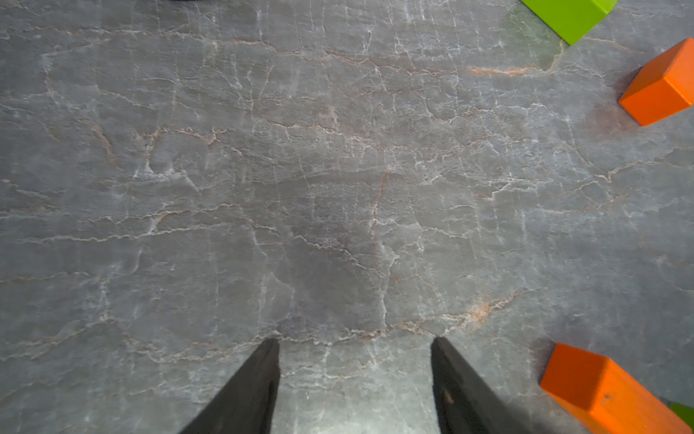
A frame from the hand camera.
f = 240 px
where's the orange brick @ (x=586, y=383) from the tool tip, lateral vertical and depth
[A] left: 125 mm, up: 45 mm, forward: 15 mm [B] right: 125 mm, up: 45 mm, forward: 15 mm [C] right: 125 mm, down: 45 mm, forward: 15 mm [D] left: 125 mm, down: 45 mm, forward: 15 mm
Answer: [C] right: 125 mm, down: 45 mm, forward: 15 mm
